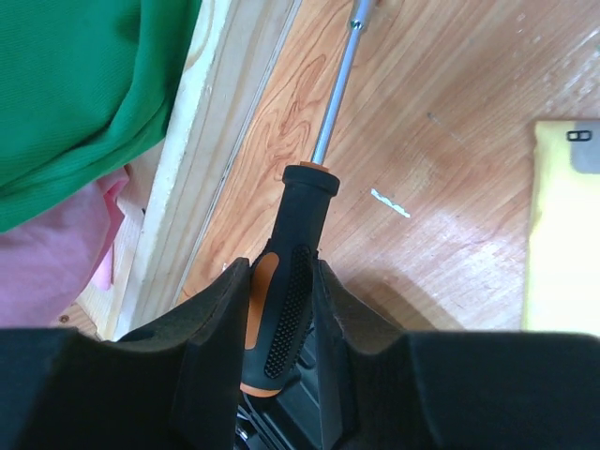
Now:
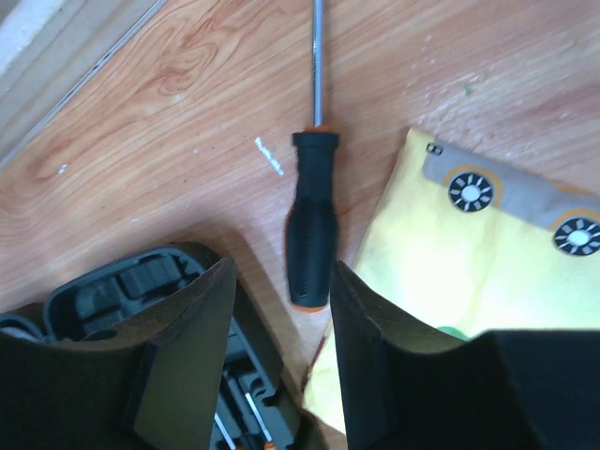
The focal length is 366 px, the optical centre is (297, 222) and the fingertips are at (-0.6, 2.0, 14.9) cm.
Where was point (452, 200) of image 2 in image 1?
out of view
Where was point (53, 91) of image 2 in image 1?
[200, 210]
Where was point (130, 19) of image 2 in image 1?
[235, 131]
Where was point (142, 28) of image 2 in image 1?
[246, 133]
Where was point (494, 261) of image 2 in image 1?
out of view
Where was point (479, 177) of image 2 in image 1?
out of view
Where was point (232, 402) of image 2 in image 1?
out of view
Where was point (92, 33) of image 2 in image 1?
[211, 156]
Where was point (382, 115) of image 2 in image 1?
[498, 119]
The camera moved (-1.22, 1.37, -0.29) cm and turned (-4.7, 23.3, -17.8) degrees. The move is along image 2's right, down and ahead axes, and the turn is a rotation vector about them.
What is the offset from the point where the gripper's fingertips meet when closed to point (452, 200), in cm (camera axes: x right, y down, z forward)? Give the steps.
Match in image 1: out of view, so can't triangulate
Depth ≈ 17.0 cm
Right of the camera = (x - centre x) · depth / focal length = (452 - 297) · 17.0 / 366 = 7.2 cm
Down from the camera = (y - centre y) · depth / focal length = (200 - 222) · 17.0 / 366 = -1.0 cm
From the fingertips = (right, down, depth) - fingertips = (7.2, -1.0, 17.0) - (-0.6, 2.0, 14.9) = (7.8, -3.0, 2.1) cm
If I closed now, would that point be between the fingertips? no
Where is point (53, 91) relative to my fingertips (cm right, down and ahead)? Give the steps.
Match in image 1: (200, 210)
Lens distortion: small, but the point shifts too little to triangulate reliably
Depth ≈ 22.1 cm
Right of the camera ≈ -14.9 cm
Down from the camera ≈ -8.0 cm
From the fingertips = (right, down, depth) - fingertips = (-14.9, -8.0, 22.1) - (-0.6, 2.0, 14.9) = (-14.3, -10.0, 7.2) cm
If I closed now, would that point be between the fingertips? no
